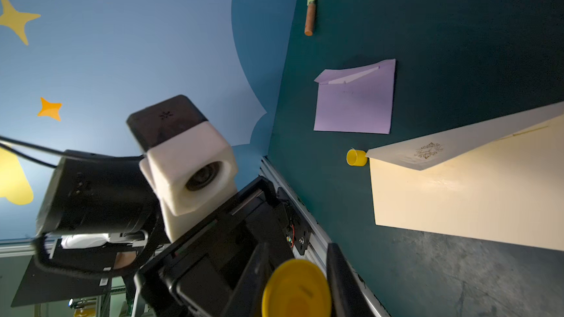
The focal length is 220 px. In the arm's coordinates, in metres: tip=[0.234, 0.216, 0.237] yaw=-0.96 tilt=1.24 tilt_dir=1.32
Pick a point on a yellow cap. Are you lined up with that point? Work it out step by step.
Yellow cap: pixel (296, 297)
Where the gripper would land, going straight down: (526, 239)
Offset right in the picture ≈ 0.018 m (measured in the arm's xy plane; from this camera angle, the point appears left of the landing spot)
Offset up in the picture ≈ -0.006 m
Picture right, in the arm's axes = (cos(yaw), sin(yaw)) = (cos(-0.96), sin(-0.96)) = (0.574, -0.819)
Picture up, in the arm's axes = (-sin(yaw), cos(yaw)) = (0.819, 0.574)
Move = offset right × picture right + offset up × picture up = 0.018 × (0.574, -0.819) + (-0.006) × (0.819, 0.574) = (0.005, -0.018) m
New position = tip + move = (0.234, 0.216) + (0.005, -0.018) = (0.239, 0.198) m
Distance to move = √(0.005² + (-0.018)²) = 0.019 m
Lined up (within 0.02 m)? 0.019 < 0.02, so yes
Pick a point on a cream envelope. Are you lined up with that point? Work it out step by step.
Cream envelope: pixel (496, 179)
Where the gripper would land, going straight down: (526, 239)
Offset right in the picture ≈ -0.009 m
Offset up in the picture ≈ 0.050 m
Picture right, in the arm's axes = (cos(yaw), sin(yaw)) = (cos(-0.96), sin(-0.96)) = (0.574, -0.819)
Picture up, in the arm's axes = (-sin(yaw), cos(yaw)) = (0.819, 0.574)
Move = offset right × picture right + offset up × picture up = -0.009 × (0.574, -0.819) + 0.050 × (0.819, 0.574) = (0.036, 0.036) m
New position = tip + move = (0.234, 0.216) + (0.036, 0.036) = (0.270, 0.252) m
Distance to move = √(0.036² + 0.036²) = 0.051 m
Lined up (within 0.02 m)? 0.051 ≥ 0.02, so no
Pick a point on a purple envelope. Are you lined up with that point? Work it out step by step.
Purple envelope: pixel (354, 98)
Where the gripper would land, going straight down: (526, 239)
Offset right in the picture ≈ -0.182 m
Offset up in the picture ≈ 0.214 m
Picture right, in the arm's axes = (cos(yaw), sin(yaw)) = (cos(-0.96), sin(-0.96)) = (0.574, -0.819)
Picture up, in the arm's axes = (-sin(yaw), cos(yaw)) = (0.819, 0.574)
Move = offset right × picture right + offset up × picture up = -0.182 × (0.574, -0.819) + 0.214 × (0.819, 0.574) = (0.071, 0.272) m
New position = tip + move = (0.234, 0.216) + (0.071, 0.272) = (0.305, 0.488) m
Distance to move = √(0.071² + 0.272²) = 0.281 m
Lined up (within 0.02 m)? 0.281 ≥ 0.02, so no
